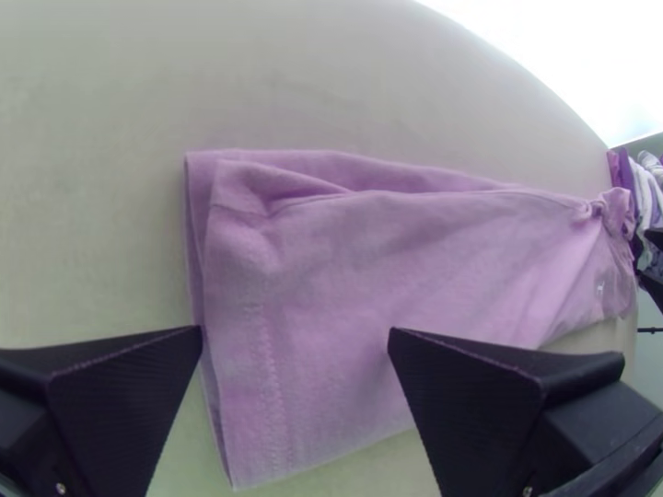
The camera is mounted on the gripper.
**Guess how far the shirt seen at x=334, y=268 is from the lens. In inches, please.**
5.1 inches

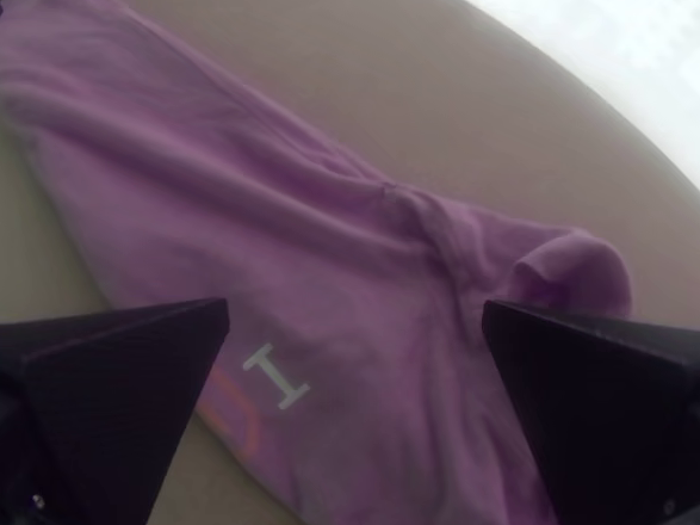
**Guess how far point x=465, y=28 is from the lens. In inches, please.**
9.5 inches

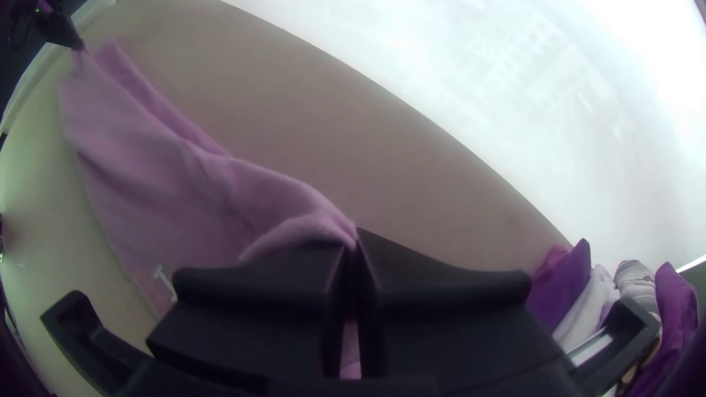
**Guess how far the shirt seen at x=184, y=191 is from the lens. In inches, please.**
6.9 inches

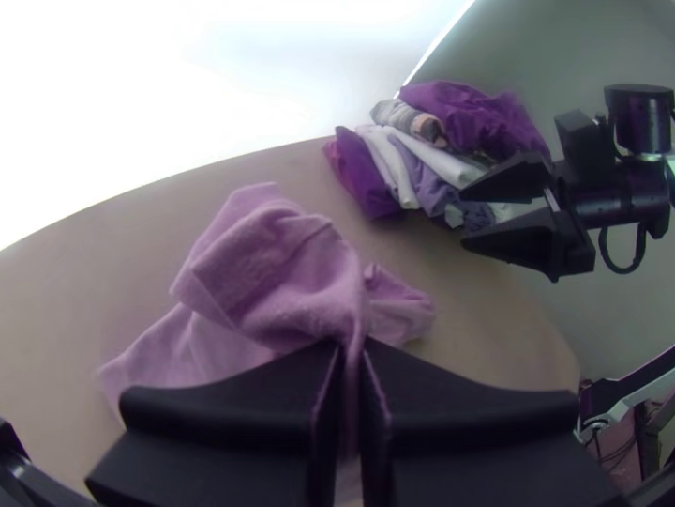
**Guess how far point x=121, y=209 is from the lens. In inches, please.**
11.5 inches

